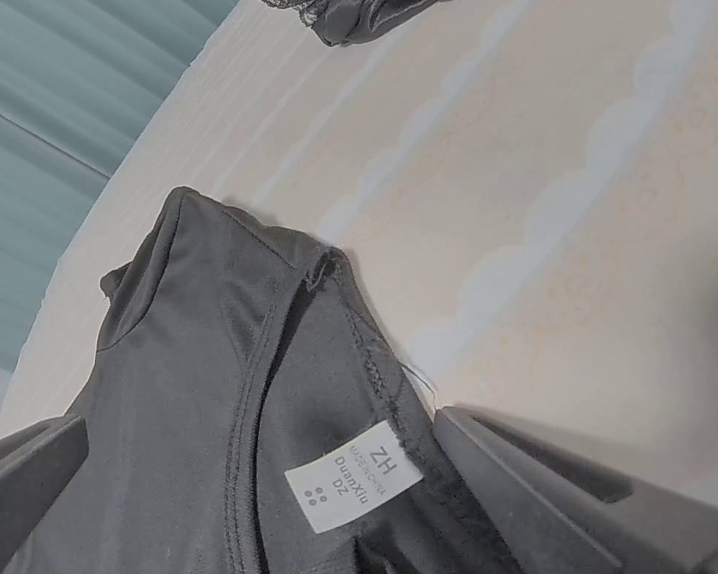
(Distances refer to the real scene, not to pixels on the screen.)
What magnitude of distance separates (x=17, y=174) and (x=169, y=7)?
0.976 m

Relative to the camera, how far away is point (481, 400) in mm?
103

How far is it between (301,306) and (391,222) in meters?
0.049

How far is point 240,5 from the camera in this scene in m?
0.777

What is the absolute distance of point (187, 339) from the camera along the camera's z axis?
0.205 meters

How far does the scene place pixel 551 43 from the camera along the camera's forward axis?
0.415 ft

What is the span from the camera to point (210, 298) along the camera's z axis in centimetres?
20.1

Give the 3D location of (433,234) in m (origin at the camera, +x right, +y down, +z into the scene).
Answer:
(0.026, -0.018, 0.134)

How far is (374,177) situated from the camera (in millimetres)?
166

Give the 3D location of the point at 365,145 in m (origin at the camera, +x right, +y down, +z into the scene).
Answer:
(0.005, -0.067, 0.179)

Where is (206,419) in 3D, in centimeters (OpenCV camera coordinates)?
(-6.7, 6.3, 16.4)

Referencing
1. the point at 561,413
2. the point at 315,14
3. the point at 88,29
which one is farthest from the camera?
the point at 88,29

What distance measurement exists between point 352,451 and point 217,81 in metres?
0.579

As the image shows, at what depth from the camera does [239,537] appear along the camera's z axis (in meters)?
0.117

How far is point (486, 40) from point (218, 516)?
22.5 centimetres

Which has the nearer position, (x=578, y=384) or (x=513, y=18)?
(x=578, y=384)

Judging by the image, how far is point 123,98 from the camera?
1.157m

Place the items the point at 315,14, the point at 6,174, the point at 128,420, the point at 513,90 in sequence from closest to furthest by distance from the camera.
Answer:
the point at 513,90 < the point at 128,420 < the point at 315,14 < the point at 6,174

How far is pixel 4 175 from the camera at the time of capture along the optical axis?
3.633ft

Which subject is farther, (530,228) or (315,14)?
(315,14)

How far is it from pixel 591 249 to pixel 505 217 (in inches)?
1.13

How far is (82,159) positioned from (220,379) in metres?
1.599

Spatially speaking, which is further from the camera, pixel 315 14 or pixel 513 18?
pixel 315 14
